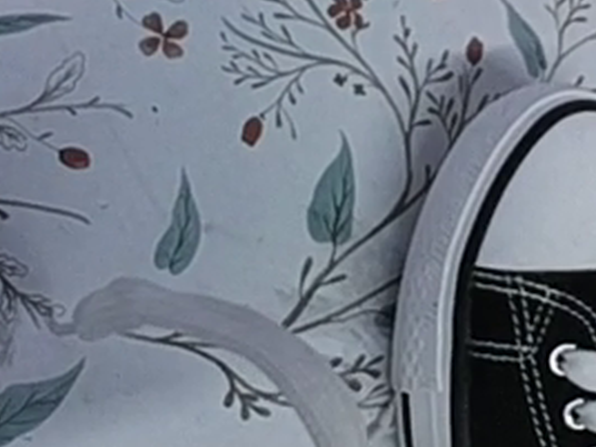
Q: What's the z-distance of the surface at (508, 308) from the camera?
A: 7.4 inches
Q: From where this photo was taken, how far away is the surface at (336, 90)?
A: 8.6 inches
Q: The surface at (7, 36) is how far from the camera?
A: 7.3 inches
